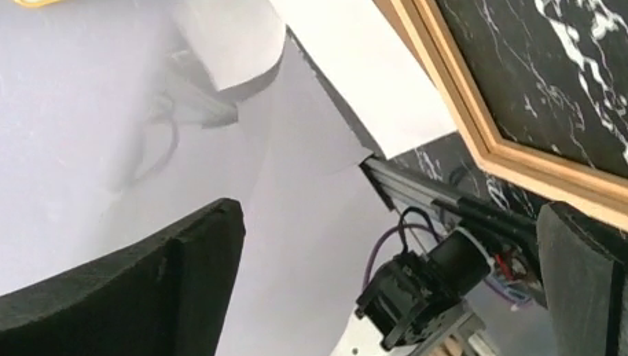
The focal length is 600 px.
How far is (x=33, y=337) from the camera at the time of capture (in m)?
0.075

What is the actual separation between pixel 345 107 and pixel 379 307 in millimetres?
296

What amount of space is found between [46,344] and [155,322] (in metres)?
0.030

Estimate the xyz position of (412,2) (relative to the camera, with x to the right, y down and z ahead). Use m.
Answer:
(0.068, -0.120, 0.395)

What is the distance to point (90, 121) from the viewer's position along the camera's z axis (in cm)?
84.9

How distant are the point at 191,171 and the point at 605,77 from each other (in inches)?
27.09

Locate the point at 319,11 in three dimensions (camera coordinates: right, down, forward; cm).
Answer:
(0.7, -17.4, 62.3)

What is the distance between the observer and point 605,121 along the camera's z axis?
1.012ft

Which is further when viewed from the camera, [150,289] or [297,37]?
[297,37]

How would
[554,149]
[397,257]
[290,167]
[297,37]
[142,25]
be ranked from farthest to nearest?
1. [290,167]
2. [142,25]
3. [297,37]
4. [397,257]
5. [554,149]

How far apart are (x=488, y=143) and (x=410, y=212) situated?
0.366m

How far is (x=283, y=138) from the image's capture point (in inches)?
36.09

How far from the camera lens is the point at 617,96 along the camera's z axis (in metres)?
0.286

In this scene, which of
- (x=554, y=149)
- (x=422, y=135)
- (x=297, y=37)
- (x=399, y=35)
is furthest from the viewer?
(x=297, y=37)

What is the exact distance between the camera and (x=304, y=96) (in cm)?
91.4

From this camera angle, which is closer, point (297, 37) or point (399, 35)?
point (399, 35)

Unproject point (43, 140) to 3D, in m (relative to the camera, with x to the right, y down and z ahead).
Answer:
(-0.345, -0.051, 0.841)

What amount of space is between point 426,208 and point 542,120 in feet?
1.398

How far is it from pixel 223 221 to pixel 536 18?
23.7 centimetres

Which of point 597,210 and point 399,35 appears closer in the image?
point 597,210

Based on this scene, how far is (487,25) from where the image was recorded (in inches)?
13.93

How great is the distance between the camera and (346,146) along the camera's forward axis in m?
0.945

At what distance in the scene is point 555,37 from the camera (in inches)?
11.79
